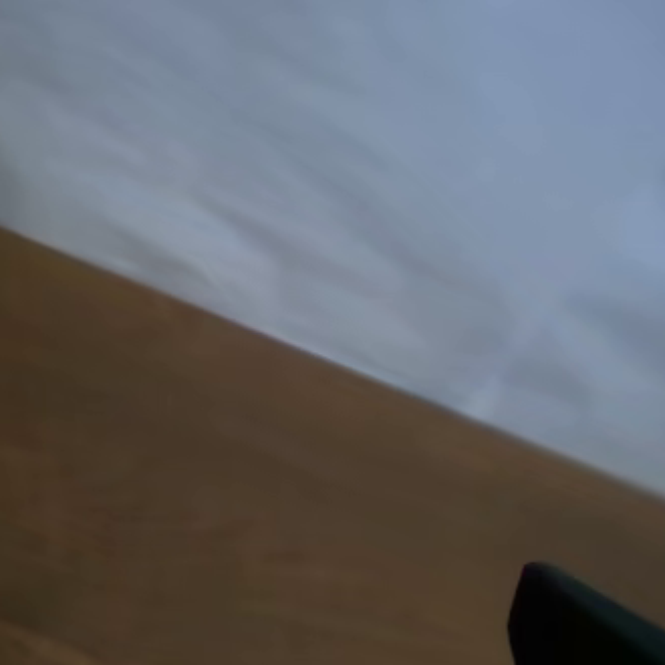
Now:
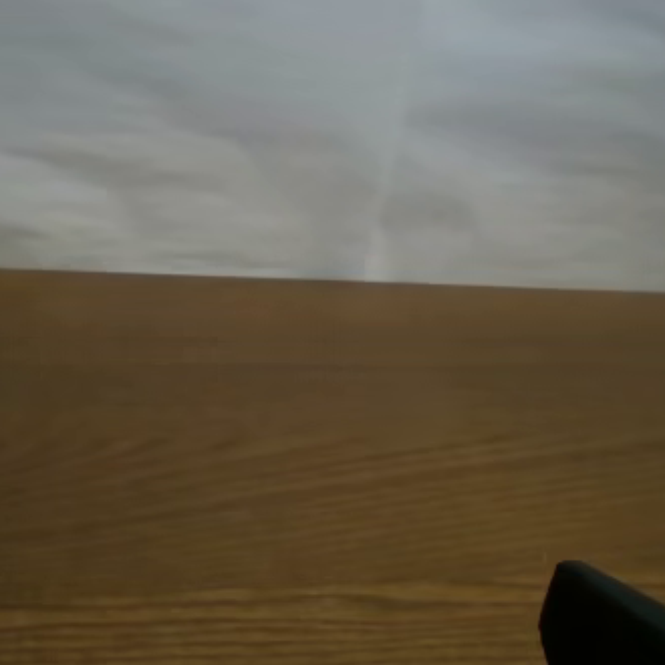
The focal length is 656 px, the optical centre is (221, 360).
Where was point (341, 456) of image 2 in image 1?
[372, 604]
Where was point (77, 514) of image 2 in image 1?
[148, 581]
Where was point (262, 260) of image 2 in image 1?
[378, 364]
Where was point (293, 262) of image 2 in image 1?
[404, 375]
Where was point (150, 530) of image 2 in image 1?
[198, 619]
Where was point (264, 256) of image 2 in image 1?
[382, 362]
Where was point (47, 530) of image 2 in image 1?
[122, 588]
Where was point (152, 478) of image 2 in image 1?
[214, 567]
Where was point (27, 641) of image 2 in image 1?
out of view
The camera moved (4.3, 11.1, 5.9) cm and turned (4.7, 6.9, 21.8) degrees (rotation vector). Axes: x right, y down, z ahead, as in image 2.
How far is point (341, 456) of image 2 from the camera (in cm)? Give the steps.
Same point in image 1: (372, 604)
Lens distortion: small
Corrected for the turn = (372, 604) rotated by (-4.7, -6.9, -21.8) degrees = (385, 598)
Disparity in y = 598 - 456 = 142 px
Pixels from centre = 598 - 360 = 238 px
Depth = (focal length · move down - pixels from centre · move ahead) / disparity = (656 · 11.1 - 238 · 5.9) / 142 = (7281.6 - 1404.2) / 142 = 5877.4 / 142 = 41.4 cm
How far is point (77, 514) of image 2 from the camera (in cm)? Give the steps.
Same point in image 1: (148, 581)
Lens distortion: small
Corrected for the turn = (148, 581) rotated by (-4.7, -6.9, -21.8) degrees = (167, 672)
Disparity in y = 672 - 514 = 158 px
Pixels from centre = 672 - 360 = 312 px
Depth = (focal length · move down - pixels from centre · move ahead) / disparity = (656 · 11.1 - 312 · 5.9) / 158 = (7281.6 - 1840.8) / 158 = 5440.8 / 158 = 34.4 cm
